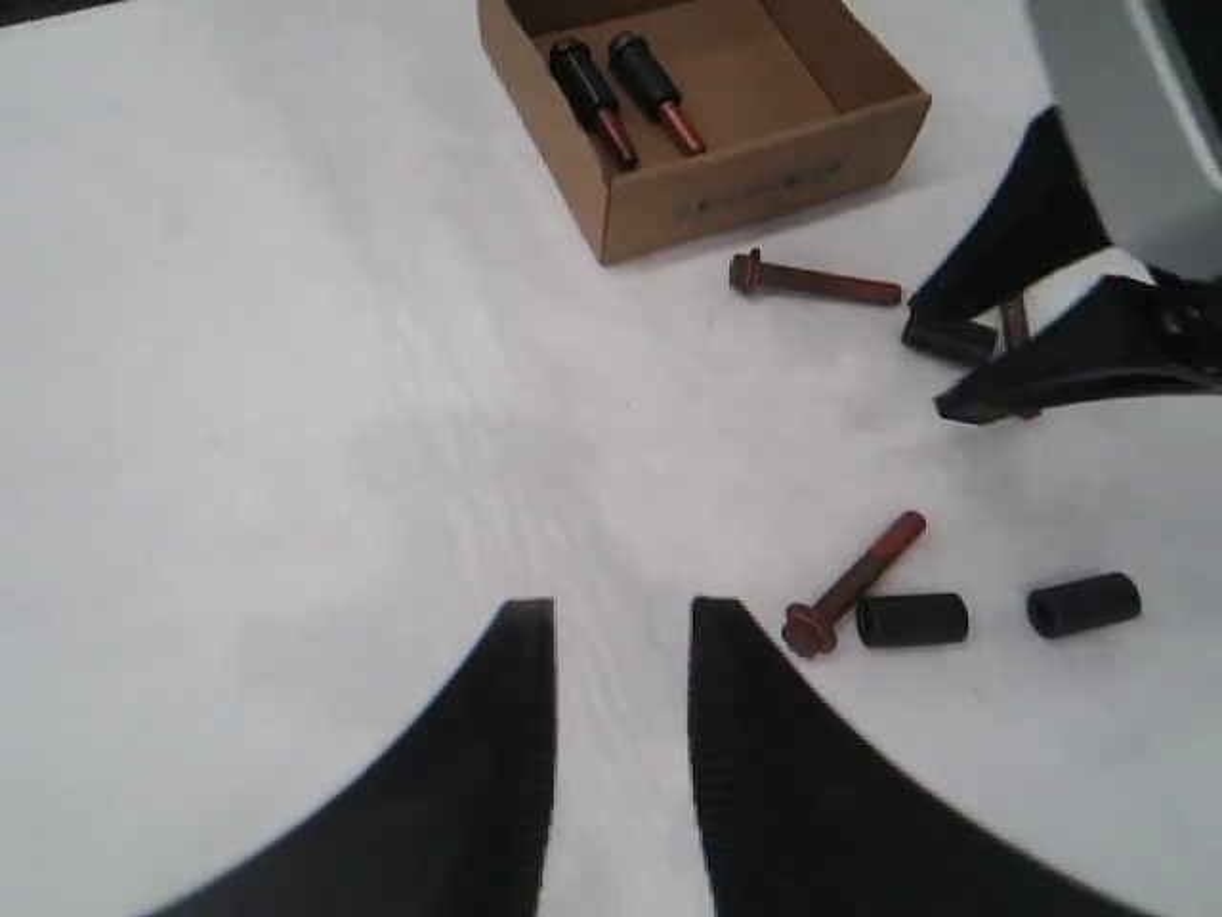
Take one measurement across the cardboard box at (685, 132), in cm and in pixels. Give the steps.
Real span ~ 16.8 cm
Opposite edges: (527, 132), (917, 132)
Apparent span = 917 - 527 = 390 px
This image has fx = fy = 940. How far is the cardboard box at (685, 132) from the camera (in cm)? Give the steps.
Distance = focal length * real span / apparent span = 940 * 16.8 / 390 = 40.5 cm
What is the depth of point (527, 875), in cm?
9.5
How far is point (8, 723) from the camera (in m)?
0.293
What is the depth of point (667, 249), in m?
0.406
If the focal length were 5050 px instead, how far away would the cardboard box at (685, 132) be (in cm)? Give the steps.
Distance = focal length * real span / apparent span = 5050 * 16.8 / 390 = 217.5 cm
